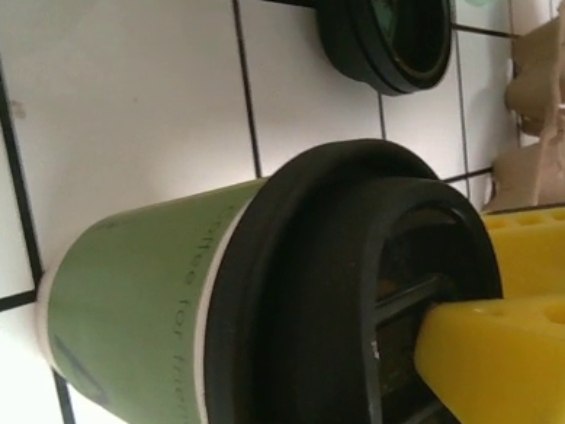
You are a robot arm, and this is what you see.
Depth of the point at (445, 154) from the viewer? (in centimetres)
37 centimetres
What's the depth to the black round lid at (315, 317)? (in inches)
4 inches
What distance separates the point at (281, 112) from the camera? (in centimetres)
26 centimetres
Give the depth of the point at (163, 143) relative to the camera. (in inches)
8 inches
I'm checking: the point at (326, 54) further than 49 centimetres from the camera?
Nope
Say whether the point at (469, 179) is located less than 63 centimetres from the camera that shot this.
Yep
